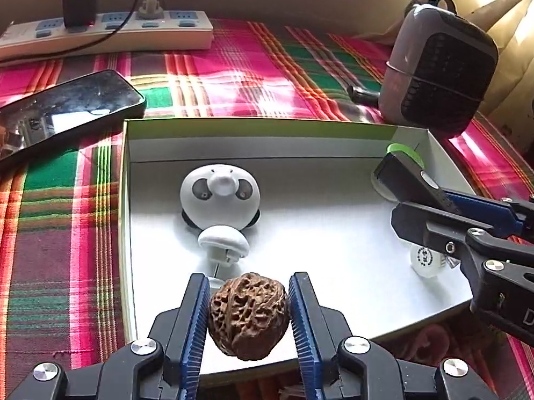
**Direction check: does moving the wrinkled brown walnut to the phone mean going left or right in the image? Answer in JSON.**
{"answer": "left"}

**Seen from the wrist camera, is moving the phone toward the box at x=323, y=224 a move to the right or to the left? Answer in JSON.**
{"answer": "right"}

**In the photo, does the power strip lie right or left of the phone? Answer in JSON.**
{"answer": "right"}

